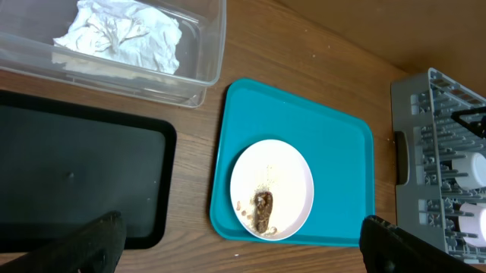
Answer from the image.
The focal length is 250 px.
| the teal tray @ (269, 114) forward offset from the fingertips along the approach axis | 16 inches. |
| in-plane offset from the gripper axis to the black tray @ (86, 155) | Left: 9 inches and down: 4 inches. |
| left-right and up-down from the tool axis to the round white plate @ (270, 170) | Right: 2 inches and down: 8 inches. |
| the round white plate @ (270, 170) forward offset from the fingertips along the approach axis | 13 inches. |
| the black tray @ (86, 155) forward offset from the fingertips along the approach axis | 9 inches. |
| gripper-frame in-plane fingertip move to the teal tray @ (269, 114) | Right: 2 inches and down: 4 inches. |
